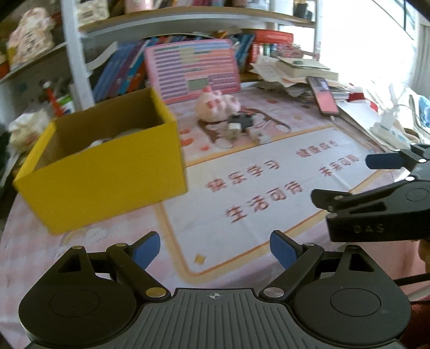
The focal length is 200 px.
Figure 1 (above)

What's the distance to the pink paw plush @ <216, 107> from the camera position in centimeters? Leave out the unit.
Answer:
43.9
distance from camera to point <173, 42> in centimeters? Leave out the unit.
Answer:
56.2
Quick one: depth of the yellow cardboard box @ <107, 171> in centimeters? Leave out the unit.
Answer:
22.4
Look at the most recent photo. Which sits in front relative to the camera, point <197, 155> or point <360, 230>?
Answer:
point <360, 230>
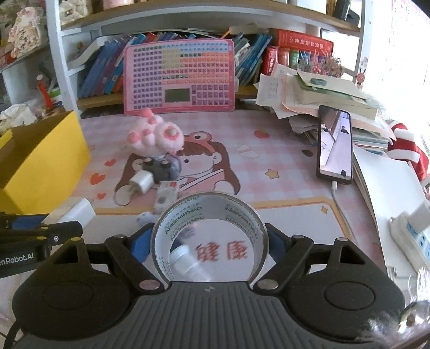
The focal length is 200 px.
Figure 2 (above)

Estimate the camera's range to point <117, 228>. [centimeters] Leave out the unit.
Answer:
26.1
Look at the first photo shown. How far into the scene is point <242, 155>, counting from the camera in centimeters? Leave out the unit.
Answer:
37.7
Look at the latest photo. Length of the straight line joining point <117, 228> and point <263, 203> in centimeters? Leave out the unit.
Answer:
21.7
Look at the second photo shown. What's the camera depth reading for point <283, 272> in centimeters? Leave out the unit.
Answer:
6.3
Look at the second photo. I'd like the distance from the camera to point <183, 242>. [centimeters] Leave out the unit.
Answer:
25.0
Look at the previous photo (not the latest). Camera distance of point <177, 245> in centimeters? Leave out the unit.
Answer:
24.0
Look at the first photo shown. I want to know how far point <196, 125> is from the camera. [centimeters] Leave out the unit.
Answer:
47.6
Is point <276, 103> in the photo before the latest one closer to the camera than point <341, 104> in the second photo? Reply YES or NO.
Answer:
NO
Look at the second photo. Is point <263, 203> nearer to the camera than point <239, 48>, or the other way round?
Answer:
point <263, 203>
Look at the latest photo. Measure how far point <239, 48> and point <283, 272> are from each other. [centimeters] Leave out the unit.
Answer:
62.0
